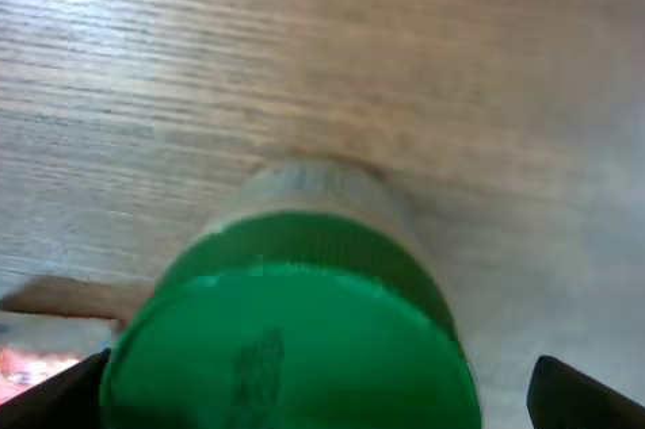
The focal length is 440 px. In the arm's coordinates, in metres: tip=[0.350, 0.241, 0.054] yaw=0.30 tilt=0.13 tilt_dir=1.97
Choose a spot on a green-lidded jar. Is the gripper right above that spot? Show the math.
Green-lidded jar: pixel (287, 339)
Going straight down, the gripper lands at: (322, 376)
Gap right in the image ≈ -0.006 m
Gap up in the image ≈ 0.022 m
Image right, in the arm's axes = (cos(yaw), sin(yaw)) = (cos(0.30), sin(0.30)) = (0.955, 0.296)
Image up, in the arm's axes = (-sin(yaw), cos(yaw)) = (-0.296, 0.955)
Move = gap right · image right + gap up · image up = -0.006 · (0.955, 0.296) + 0.022 · (-0.296, 0.955) = (-0.012, 0.019) m
Target = tip + move = (0.350, 0.241) + (-0.012, 0.019) = (0.338, 0.260) m
Length of the move = √((-0.012)² + 0.019²) = 0.022 m
Lined up (within 0.02 m)? 0.022 ≥ 0.02, so no
